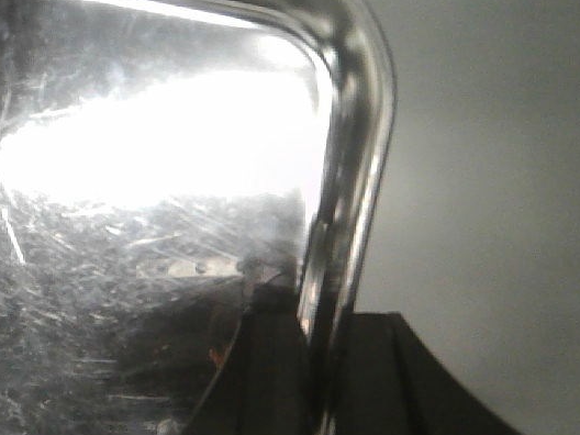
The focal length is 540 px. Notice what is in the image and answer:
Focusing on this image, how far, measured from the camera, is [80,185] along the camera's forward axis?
136mm

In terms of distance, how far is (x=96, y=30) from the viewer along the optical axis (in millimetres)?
136

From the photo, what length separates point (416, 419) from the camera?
0.079 m

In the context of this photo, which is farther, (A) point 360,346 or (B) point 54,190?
(B) point 54,190

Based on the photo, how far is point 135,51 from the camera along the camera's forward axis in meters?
0.137

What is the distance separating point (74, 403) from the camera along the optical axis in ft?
0.457

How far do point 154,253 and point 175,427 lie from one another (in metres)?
0.044

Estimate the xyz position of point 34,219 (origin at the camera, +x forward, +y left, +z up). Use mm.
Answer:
(136, 62, 0)

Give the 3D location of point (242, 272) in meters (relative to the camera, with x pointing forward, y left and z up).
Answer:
(0.137, 0.012, -0.014)

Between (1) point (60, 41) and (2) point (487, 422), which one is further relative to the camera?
(1) point (60, 41)

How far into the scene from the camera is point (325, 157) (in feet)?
0.449

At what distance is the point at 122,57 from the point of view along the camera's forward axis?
137mm

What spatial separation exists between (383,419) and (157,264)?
0.244 feet

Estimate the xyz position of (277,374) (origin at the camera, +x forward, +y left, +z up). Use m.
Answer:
(0.092, 0.002, -0.026)

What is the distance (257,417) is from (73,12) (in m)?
0.109

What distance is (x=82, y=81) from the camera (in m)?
0.136

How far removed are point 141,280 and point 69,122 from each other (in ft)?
0.140

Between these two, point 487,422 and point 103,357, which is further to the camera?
point 103,357

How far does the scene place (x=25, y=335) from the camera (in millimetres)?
139

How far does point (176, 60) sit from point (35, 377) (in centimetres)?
8.6

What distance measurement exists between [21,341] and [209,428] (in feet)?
0.265
